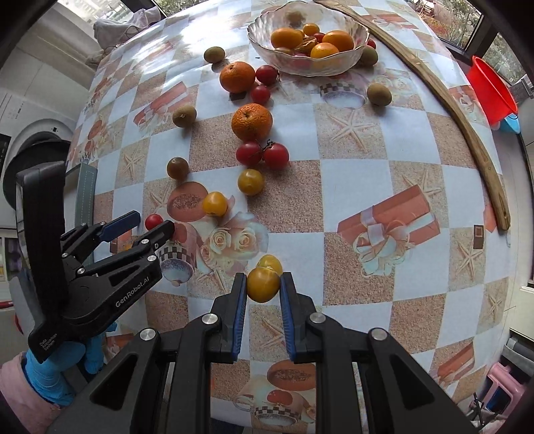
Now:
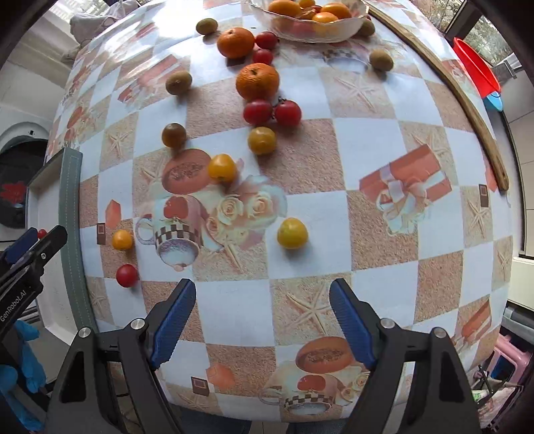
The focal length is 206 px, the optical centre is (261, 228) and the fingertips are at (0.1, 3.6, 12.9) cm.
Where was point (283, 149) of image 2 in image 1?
[270, 189]
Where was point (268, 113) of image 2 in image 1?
[258, 155]
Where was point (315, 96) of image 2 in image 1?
[306, 135]
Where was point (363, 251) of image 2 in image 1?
[335, 289]
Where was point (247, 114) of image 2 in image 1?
[238, 155]
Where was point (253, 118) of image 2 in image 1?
[243, 160]
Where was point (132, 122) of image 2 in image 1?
[145, 147]
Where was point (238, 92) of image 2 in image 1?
[233, 132]
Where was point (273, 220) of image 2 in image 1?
[255, 254]
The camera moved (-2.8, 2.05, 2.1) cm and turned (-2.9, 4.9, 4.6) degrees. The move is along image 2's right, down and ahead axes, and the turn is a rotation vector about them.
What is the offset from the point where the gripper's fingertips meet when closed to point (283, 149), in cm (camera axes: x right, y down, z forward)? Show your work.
In image 1: (270, 189)
Lens distortion: small
Without the rotation = (270, 189) rotated by (2.9, -4.9, -4.6) degrees = (249, 178)
Disparity in x = 249 - 283 = -34 px
Pixels from centre = 249 - 261 = -12 px
Depth = (focal length * move right - pixels from centre * move ahead) / disparity = (206 * (-2.8) - (-12) * 2.1) / (-34) = (-576.8 - (-25.2)) / (-34) = -551.6 / (-34) = 16.2 cm
Right of the camera ~ 1.8 cm
Down from the camera ~ -6.6 cm
From the fingertips = (right, down, depth) - fingertips = (1.8, -6.6, 16.2) - (0.1, 3.6, 12.9) = (1.7, -10.2, 3.3) cm
Between the fingers? no
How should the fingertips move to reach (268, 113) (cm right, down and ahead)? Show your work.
In image 1: (258, 155)
Lens distortion: too large to triangulate
Depth ~ 14.1 cm
Right of the camera ~ 0.5 cm
Down from the camera ~ -8.9 cm
From the fingertips = (right, down, depth) - fingertips = (0.5, -8.9, 14.1) - (0.1, 3.6, 12.9) = (0.4, -12.5, 1.2) cm
Between the fingers? no
